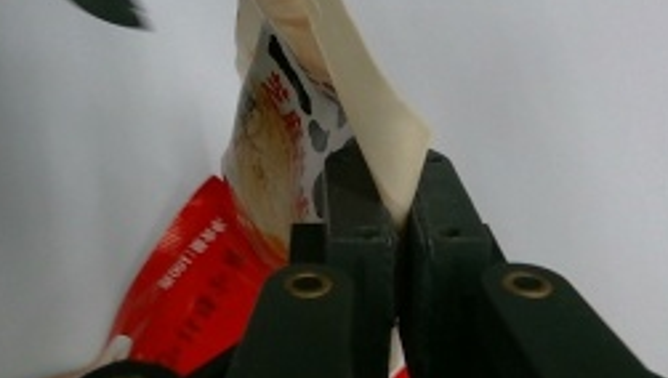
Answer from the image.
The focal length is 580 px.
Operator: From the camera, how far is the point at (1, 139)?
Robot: The camera is 9.8 inches from the point at (1, 139).
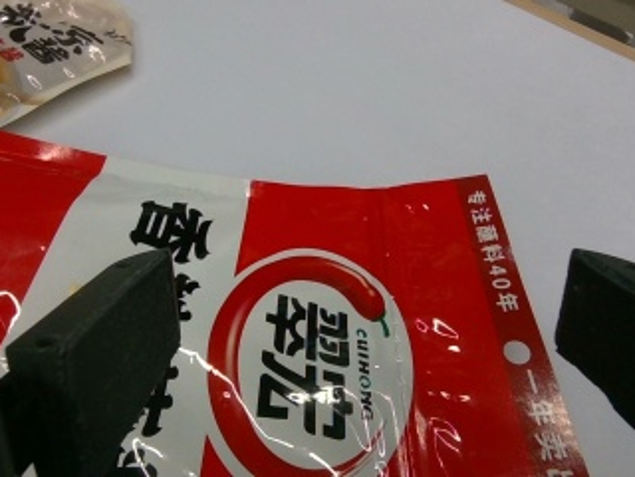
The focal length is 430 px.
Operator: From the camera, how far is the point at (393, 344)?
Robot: The camera is 5.5 inches from the point at (393, 344).
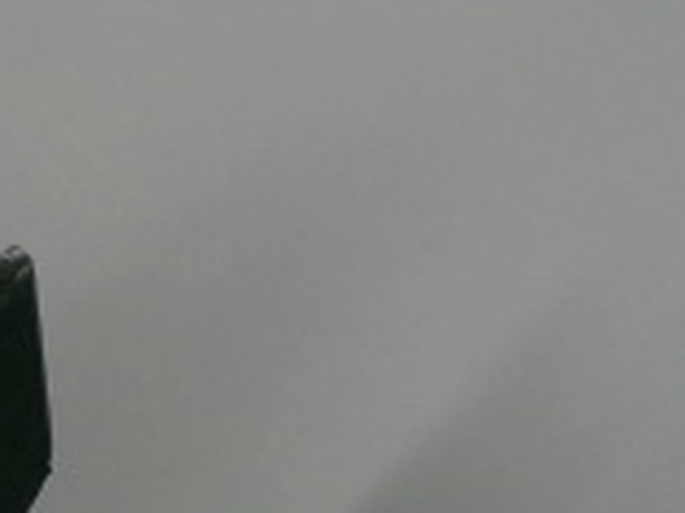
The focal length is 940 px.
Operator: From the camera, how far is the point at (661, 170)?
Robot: The camera is 7.6 inches from the point at (661, 170).
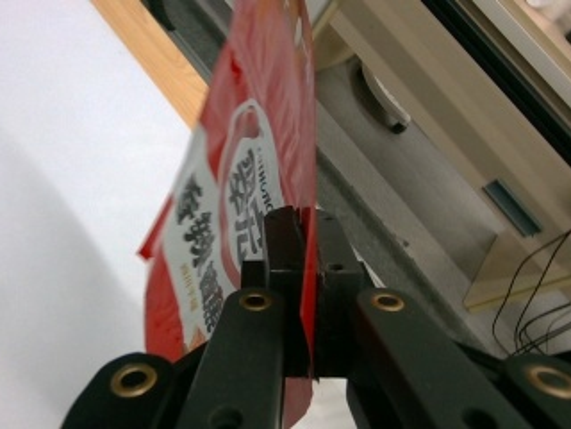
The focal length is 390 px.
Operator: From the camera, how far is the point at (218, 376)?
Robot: The camera is 2.1 inches from the point at (218, 376).
